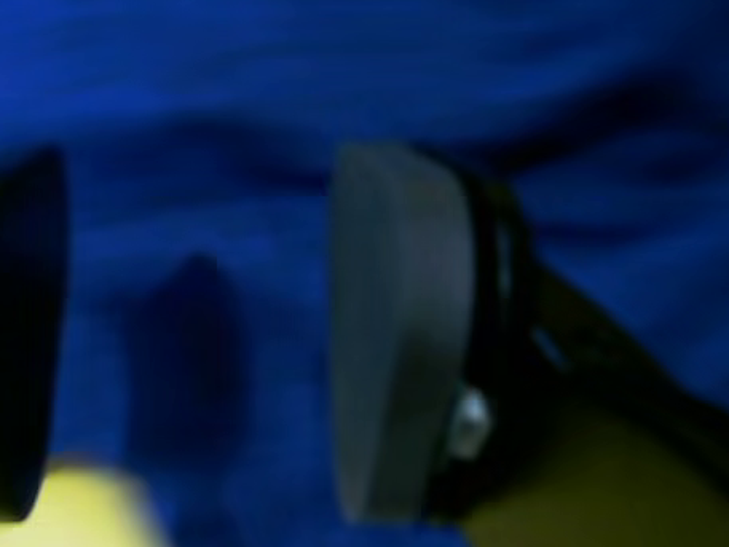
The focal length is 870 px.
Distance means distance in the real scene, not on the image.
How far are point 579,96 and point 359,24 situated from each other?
5.0 centimetres

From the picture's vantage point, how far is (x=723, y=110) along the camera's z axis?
19.7cm

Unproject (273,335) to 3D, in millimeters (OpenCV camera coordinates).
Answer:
(-21, 14, 196)

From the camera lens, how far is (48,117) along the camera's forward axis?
0.190 m

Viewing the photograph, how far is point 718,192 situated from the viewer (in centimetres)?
19.7

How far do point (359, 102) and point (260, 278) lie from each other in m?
0.045

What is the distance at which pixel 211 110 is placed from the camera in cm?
19.4

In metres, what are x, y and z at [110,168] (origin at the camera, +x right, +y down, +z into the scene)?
(-0.058, -0.024, 0.192)

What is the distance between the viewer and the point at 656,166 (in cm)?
19.7

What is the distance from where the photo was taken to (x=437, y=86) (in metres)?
0.196

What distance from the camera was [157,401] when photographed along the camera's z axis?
7.75 inches

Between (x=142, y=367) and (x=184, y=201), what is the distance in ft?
0.130

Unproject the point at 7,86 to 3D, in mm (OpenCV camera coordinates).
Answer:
(-82, -43, 189)

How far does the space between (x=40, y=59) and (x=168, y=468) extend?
0.099 m

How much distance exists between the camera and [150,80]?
0.630ft

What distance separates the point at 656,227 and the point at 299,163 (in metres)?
0.077

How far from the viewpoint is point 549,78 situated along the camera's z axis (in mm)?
196
